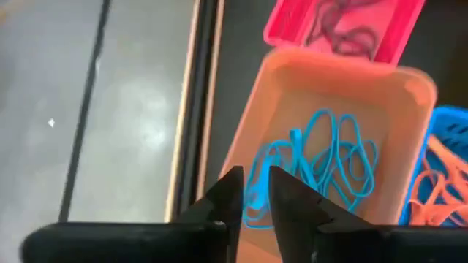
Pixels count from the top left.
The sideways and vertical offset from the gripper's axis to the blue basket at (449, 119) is 14 cm right and 1 cm up.
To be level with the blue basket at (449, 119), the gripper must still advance 7 cm.
